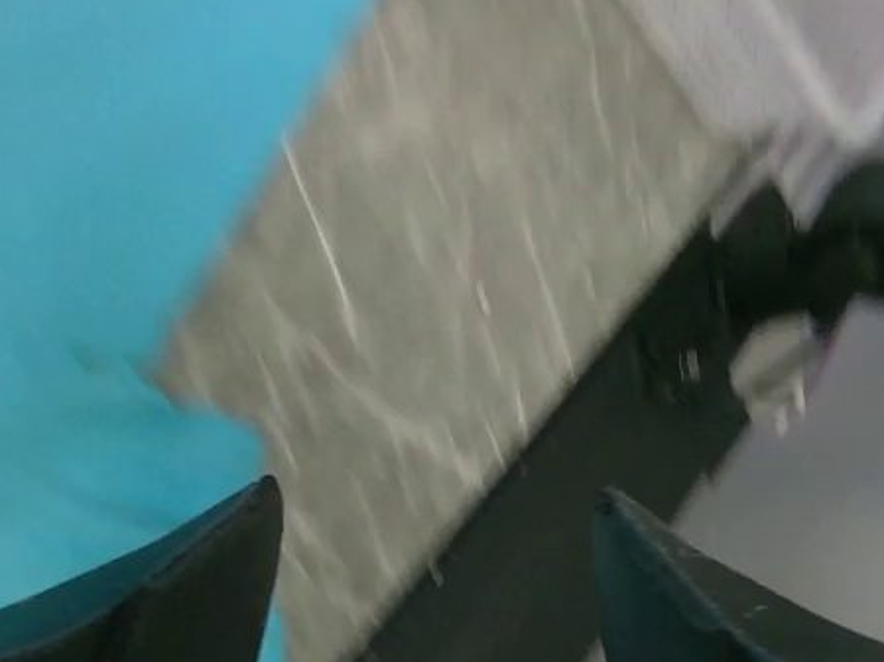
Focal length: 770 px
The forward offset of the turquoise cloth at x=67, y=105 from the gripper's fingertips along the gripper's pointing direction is 8 in.
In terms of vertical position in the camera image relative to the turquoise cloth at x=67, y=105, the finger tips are further down.
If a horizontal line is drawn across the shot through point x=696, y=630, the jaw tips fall above it.
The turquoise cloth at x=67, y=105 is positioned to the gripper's left.
